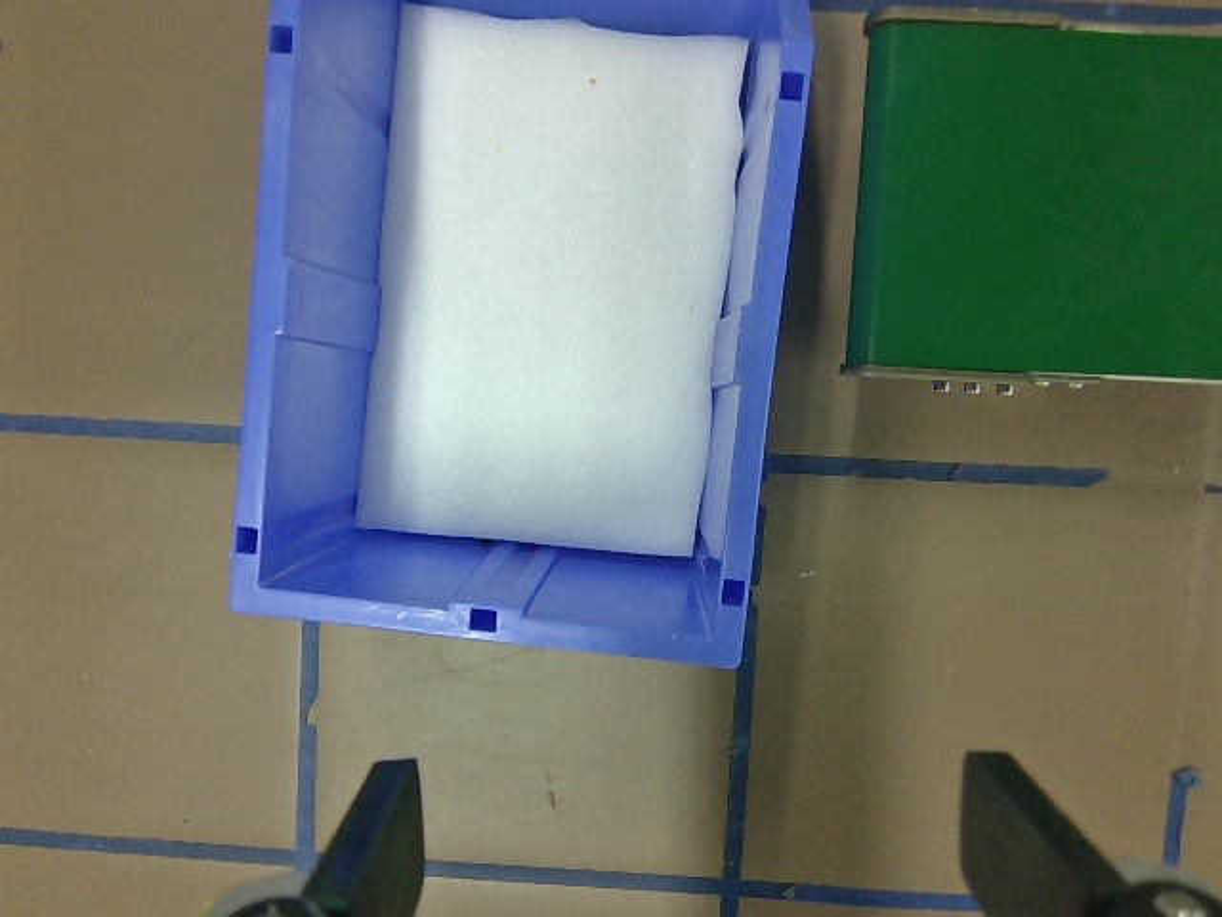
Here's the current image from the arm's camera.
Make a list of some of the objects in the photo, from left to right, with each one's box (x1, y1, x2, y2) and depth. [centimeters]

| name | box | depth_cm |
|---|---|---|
| blue plastic bin | [231, 0, 813, 667] | 37.6 |
| white foam sheet | [357, 6, 747, 556] | 42.7 |

